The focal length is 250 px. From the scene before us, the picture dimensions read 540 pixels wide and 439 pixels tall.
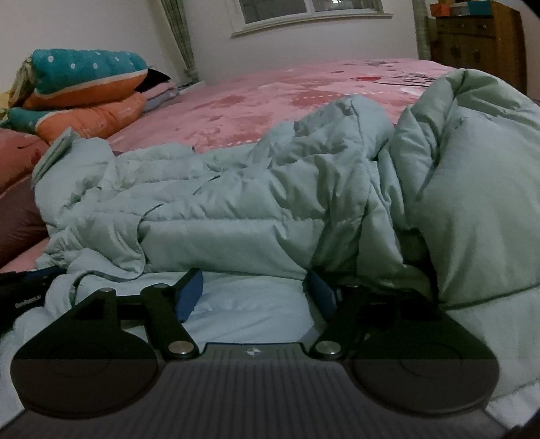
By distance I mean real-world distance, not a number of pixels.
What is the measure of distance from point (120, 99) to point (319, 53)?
170.7 centimetres

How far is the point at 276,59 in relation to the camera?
1.87 meters

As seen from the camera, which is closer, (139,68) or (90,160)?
(90,160)

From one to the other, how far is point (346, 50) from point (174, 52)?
158.8 centimetres

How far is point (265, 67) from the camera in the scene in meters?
1.93

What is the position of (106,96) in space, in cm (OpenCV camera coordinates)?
(-59.8, -48.2, 72.4)

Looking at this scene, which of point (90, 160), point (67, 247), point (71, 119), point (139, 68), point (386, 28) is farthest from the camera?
point (386, 28)

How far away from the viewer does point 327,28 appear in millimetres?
1592

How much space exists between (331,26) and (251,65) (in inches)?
31.96

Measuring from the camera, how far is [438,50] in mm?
1327

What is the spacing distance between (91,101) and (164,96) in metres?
0.68

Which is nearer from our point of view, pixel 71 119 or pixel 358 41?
pixel 71 119

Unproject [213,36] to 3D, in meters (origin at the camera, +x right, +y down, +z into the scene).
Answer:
(-0.465, -1.725, 1.807)

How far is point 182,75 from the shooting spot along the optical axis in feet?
6.67

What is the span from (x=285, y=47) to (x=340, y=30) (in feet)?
1.68

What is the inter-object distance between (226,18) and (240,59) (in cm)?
44.5

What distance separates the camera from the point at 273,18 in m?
1.66

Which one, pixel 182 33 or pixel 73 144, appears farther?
pixel 182 33

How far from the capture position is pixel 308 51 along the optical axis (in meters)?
1.77

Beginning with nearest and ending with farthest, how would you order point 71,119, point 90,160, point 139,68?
point 90,160
point 71,119
point 139,68

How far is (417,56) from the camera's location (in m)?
1.51

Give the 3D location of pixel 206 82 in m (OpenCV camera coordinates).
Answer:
(-0.560, -1.370, 2.109)

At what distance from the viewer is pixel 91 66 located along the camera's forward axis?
22.60 inches
